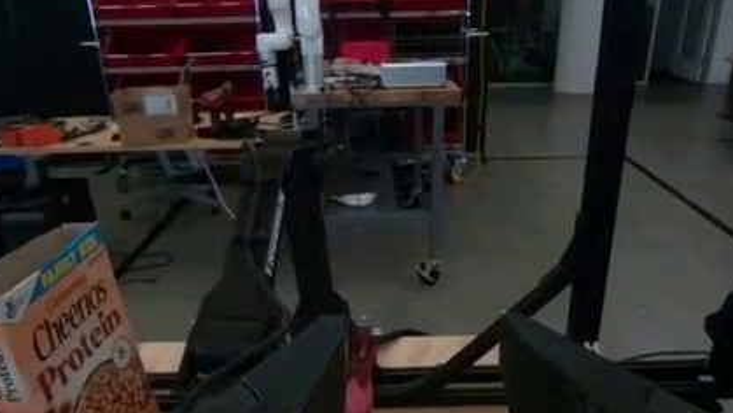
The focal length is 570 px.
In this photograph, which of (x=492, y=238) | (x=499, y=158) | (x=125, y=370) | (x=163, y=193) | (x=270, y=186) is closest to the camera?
(x=270, y=186)

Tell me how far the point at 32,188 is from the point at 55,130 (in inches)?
15.36

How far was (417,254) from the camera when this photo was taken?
328.9 centimetres

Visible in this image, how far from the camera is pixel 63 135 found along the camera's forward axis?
3121 mm

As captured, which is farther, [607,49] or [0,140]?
[0,140]

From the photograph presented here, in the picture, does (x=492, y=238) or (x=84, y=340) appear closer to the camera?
(x=84, y=340)

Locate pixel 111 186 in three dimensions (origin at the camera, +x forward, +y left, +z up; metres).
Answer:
(4.682, 2.077, 0.158)

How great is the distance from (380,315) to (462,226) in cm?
119.8

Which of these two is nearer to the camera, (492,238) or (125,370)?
(125,370)

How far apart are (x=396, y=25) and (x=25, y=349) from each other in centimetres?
447.6

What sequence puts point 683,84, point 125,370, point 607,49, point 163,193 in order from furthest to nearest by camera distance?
1. point 683,84
2. point 163,193
3. point 125,370
4. point 607,49

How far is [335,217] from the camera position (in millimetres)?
3150

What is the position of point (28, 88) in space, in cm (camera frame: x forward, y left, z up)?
(459.6, 266.4, 92.7)

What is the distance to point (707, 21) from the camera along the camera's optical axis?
20.701 feet

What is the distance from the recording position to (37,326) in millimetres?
599

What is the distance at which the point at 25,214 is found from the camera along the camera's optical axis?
2967 millimetres

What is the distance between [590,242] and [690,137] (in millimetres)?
5763

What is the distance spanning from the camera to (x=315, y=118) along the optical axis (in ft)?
9.358

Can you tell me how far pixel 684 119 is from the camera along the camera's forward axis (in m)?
6.014

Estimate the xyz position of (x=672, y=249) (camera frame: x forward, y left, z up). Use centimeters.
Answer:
(325.2, -180.1, -25.1)

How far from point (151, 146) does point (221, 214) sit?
1.274 m

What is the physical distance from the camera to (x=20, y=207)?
2978 millimetres

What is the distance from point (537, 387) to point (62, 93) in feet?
17.293
